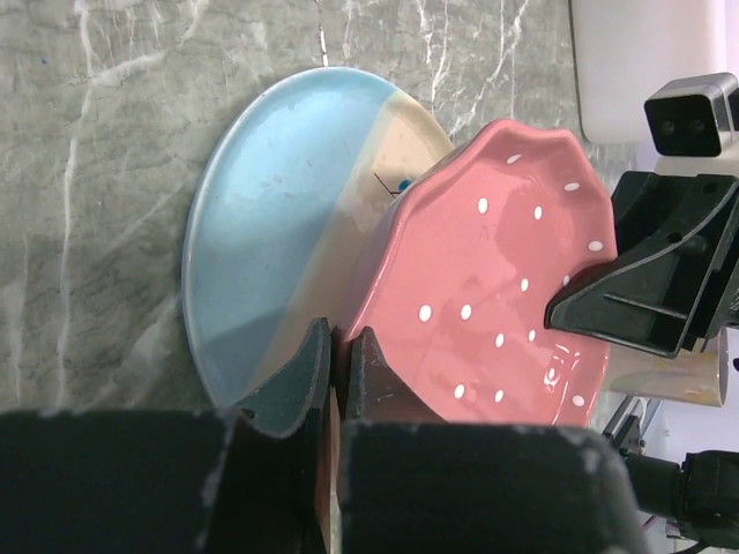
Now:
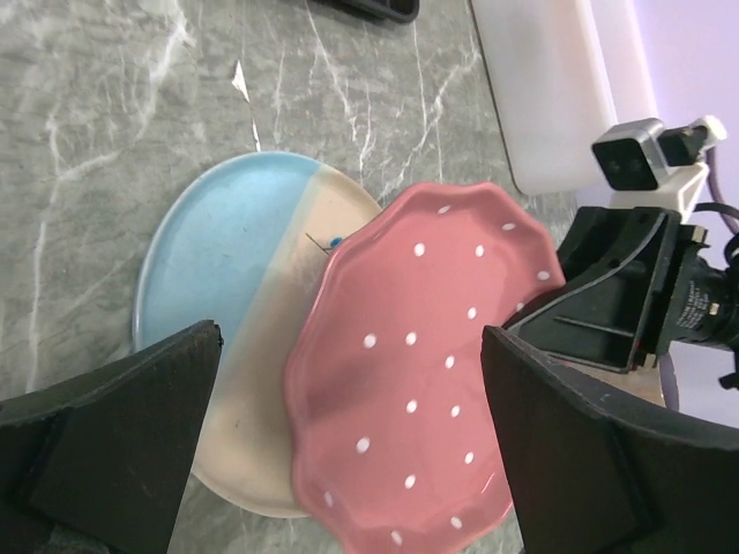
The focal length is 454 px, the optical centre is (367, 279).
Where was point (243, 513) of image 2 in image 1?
hidden
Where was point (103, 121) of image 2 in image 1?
[145, 9]
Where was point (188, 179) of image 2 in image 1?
[246, 95]
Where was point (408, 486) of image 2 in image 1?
hidden
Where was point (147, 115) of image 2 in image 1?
[198, 6]
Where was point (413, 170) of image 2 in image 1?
[486, 104]
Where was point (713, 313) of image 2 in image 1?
out of view
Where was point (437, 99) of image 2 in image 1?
[516, 21]
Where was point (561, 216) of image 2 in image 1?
[619, 169]
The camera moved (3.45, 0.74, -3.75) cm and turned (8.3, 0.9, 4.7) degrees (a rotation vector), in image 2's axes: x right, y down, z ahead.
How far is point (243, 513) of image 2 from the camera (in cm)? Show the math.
Match in image 1: hidden, so can't triangulate
Depth ≈ 22.9 cm
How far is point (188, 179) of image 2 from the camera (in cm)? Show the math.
Match in image 1: (246, 95)
Lens distortion: small
Without the rotation = (246, 95) rotated by (-8.3, -0.9, -4.7) degrees = (232, 177)
Disparity in x = 232 - 188 = 44 px
Pixels from centre = 232 - 367 = -135 px
Depth = (focal length · move right - pixels from centre · move ahead) / disparity = (454 · 3.45 - (-135) · (-3.75)) / 44 = (1566.3 - 506.25) / 44 = 1060.05 / 44 = 24.1 cm
